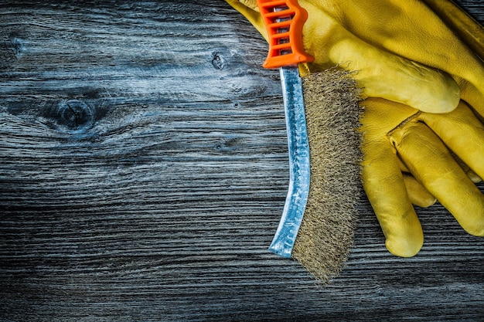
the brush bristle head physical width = 33 millimetres
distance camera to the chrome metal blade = 463 millimetres
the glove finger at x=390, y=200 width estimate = 26 millimetres
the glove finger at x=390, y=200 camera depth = 472 millimetres
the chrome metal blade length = 131 millimetres
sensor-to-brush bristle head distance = 459 millimetres
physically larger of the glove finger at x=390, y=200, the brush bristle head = the brush bristle head
